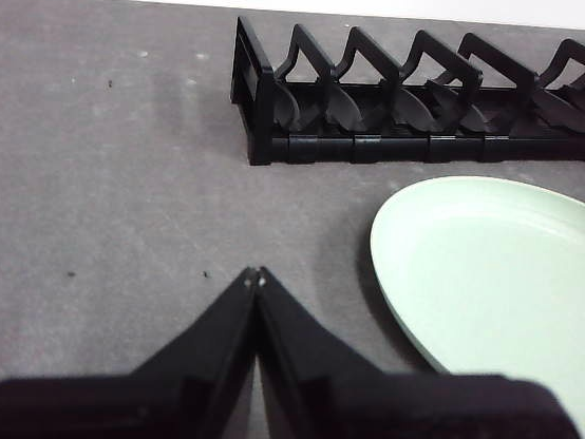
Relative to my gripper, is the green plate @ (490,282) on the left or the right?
right
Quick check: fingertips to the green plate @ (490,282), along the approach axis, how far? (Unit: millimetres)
137 mm
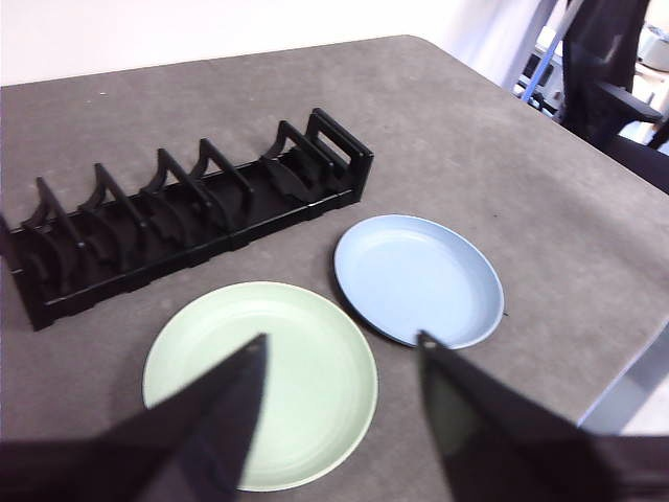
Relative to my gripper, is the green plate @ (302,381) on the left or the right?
left
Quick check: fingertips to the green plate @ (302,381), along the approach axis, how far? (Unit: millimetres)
257 mm
